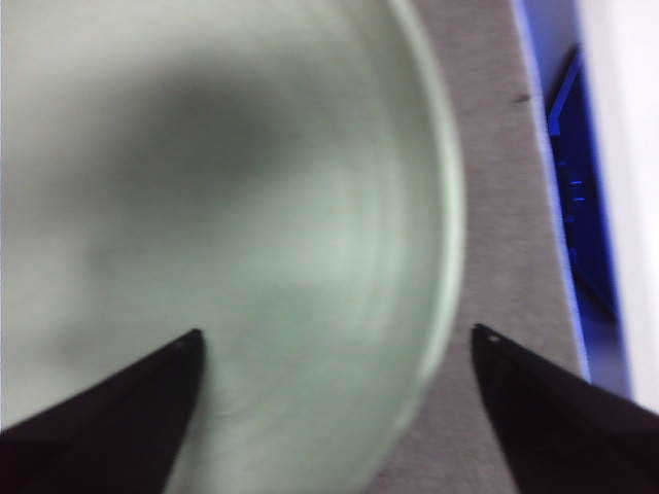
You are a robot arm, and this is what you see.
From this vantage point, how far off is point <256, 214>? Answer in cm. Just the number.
13.9
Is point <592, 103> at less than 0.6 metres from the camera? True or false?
true
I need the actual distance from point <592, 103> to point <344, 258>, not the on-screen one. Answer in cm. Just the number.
21.9
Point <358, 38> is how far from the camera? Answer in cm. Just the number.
12.4
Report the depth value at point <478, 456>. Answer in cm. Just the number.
32.3
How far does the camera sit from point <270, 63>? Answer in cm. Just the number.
13.0
